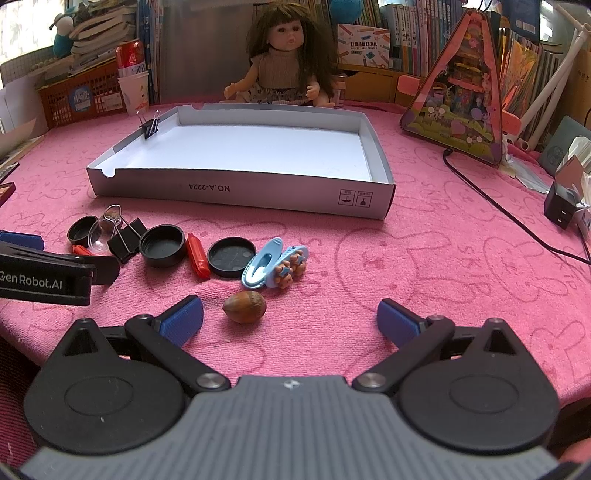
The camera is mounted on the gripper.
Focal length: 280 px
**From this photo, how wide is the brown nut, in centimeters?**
2.5 cm.

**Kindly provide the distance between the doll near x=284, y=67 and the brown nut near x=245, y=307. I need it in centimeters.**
47.7 cm.

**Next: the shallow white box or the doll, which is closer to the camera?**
The shallow white box.

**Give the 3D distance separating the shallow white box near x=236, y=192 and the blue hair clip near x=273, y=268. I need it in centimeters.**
9.0 cm.

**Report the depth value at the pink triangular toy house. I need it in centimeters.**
34.1 cm.

